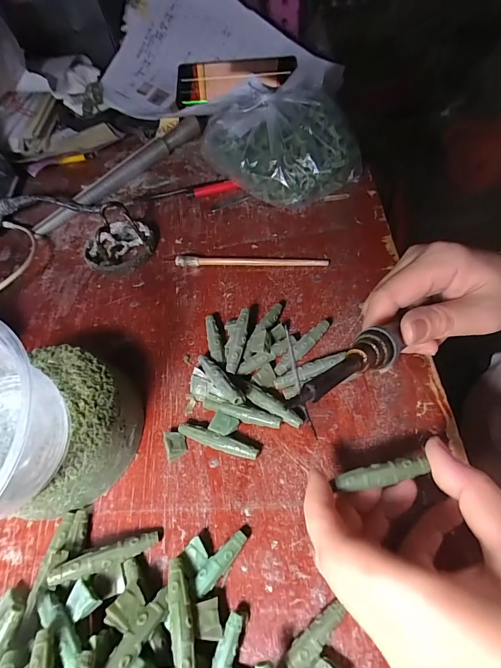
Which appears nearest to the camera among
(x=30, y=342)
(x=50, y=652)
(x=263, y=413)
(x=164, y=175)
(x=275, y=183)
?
(x=50, y=652)

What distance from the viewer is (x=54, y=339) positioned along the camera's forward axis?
30.6cm

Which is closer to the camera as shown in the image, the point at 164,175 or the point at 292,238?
the point at 292,238

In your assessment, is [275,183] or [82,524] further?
[275,183]

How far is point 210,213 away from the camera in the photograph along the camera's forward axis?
0.373 meters

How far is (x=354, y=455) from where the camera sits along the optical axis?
0.218 metres

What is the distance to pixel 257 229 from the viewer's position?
0.352 metres

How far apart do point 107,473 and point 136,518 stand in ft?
0.108

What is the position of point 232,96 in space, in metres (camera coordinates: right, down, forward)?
(-0.019, -0.261, 0.389)

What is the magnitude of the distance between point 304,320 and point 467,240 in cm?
157.0

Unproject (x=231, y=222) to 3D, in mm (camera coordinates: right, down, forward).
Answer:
(-20, -116, 364)

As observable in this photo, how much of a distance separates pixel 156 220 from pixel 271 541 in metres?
0.324

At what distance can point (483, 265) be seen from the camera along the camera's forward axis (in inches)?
8.10

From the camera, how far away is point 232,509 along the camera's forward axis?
0.688 feet

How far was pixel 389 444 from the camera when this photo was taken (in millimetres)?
220

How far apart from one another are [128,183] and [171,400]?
0.293 m

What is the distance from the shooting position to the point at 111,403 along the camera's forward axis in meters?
0.220

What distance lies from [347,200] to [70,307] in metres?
0.294

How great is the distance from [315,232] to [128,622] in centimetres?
31.9

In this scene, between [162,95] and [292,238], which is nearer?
[292,238]

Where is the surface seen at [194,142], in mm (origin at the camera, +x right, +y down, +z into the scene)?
(-74, -250, 460)

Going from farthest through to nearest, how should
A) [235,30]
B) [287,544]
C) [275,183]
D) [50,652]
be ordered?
1. [235,30]
2. [275,183]
3. [287,544]
4. [50,652]

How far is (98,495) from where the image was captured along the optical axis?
0.223 metres
